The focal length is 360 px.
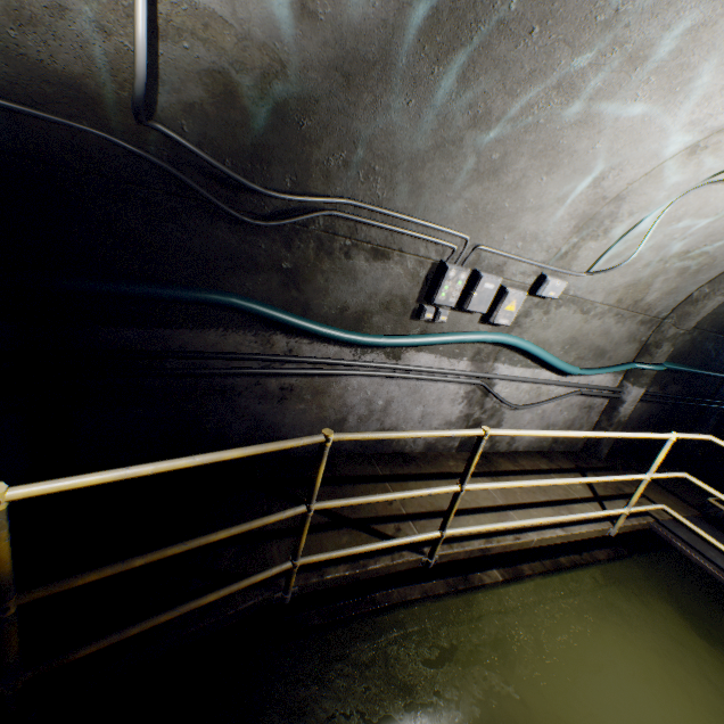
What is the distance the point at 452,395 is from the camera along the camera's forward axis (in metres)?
4.32

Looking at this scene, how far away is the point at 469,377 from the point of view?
14.1 feet

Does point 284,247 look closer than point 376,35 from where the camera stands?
No

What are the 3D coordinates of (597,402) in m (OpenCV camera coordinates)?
(3.49, 0.60, 5.42)

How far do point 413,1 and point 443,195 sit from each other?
4.15 ft

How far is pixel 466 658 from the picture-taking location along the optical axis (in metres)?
3.33

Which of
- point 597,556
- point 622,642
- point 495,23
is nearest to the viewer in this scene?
point 495,23

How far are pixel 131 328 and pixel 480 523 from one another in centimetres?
346

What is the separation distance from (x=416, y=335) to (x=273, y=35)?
244cm

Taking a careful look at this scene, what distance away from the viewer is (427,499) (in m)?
3.71

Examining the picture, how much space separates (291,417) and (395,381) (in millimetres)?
1155

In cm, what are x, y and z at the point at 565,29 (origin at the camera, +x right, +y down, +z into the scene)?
(108, -178, 195)

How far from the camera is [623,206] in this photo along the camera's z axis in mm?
3321

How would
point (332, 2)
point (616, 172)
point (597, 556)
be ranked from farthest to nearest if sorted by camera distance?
point (597, 556) → point (616, 172) → point (332, 2)

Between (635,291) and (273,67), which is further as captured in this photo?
(635,291)

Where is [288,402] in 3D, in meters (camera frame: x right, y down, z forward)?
(-0.71, 0.39, 3.49)

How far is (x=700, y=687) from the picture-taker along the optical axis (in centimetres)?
366

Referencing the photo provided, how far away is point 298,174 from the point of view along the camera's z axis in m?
2.48

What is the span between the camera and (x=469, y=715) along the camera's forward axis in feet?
9.57

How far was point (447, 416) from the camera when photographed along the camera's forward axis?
4434 millimetres

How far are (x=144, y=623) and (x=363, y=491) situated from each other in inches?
82.0

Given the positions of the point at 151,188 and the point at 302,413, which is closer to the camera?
the point at 151,188

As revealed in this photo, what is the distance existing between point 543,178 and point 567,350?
2.46 m
